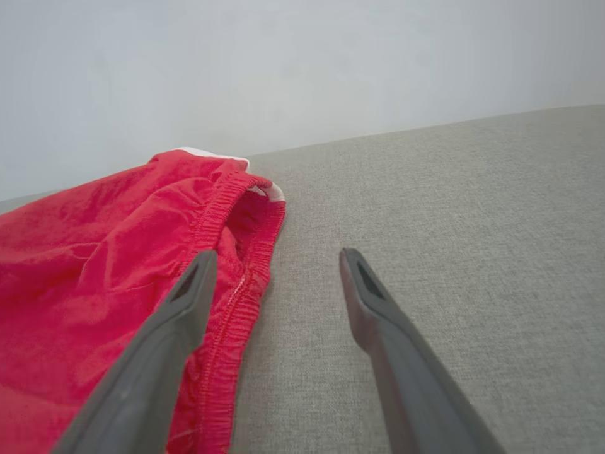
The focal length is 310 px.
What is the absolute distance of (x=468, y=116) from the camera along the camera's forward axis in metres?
0.49

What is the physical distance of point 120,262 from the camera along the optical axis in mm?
181

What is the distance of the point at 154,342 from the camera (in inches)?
2.70

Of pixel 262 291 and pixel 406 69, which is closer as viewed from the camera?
pixel 262 291

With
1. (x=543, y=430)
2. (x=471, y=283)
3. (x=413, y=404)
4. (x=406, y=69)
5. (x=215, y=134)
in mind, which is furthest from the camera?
(x=215, y=134)

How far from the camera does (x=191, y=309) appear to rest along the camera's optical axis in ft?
0.26

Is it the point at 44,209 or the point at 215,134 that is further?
the point at 215,134

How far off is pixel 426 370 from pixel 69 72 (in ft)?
2.12

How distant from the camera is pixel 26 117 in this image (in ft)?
1.74

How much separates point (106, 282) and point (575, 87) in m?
0.62

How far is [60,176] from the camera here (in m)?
0.59

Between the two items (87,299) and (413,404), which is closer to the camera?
(413,404)

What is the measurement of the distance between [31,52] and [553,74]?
0.78 meters

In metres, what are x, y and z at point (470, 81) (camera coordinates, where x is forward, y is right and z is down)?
(0.462, 0.240, -0.207)

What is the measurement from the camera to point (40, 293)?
19.6cm

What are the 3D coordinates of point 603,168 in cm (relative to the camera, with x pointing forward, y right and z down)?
(22.4, 21.5, -4.2)

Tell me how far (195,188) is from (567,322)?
21.5cm

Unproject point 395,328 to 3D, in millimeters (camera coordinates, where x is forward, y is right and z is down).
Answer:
(76, 23, 25)

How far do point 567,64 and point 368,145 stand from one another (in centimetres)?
34.1

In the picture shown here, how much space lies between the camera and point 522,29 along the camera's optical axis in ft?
1.39

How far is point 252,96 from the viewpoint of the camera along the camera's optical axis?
1.628ft

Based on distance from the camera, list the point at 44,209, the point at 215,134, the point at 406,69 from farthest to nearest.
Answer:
the point at 215,134, the point at 406,69, the point at 44,209

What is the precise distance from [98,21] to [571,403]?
639mm
